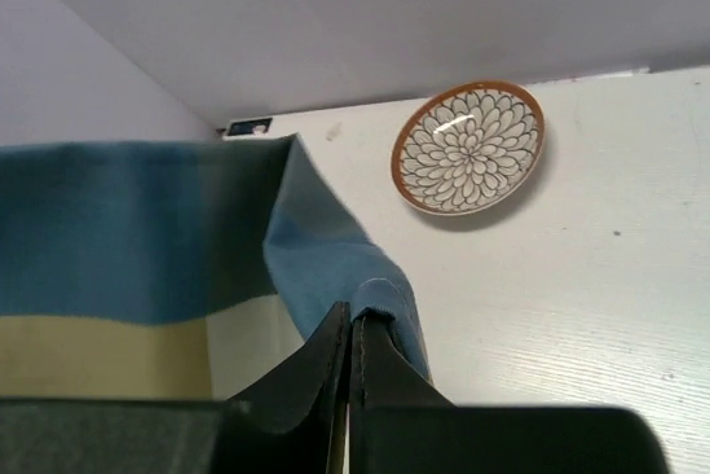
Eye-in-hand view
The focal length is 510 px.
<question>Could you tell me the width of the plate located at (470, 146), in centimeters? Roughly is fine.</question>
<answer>20</answer>
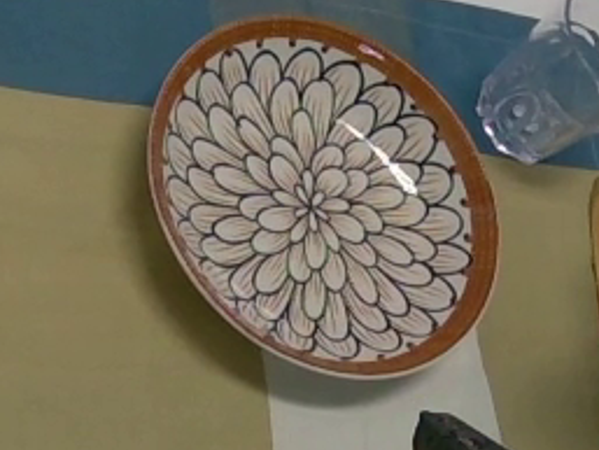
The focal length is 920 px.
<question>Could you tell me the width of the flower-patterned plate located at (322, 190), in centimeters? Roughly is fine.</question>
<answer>20</answer>
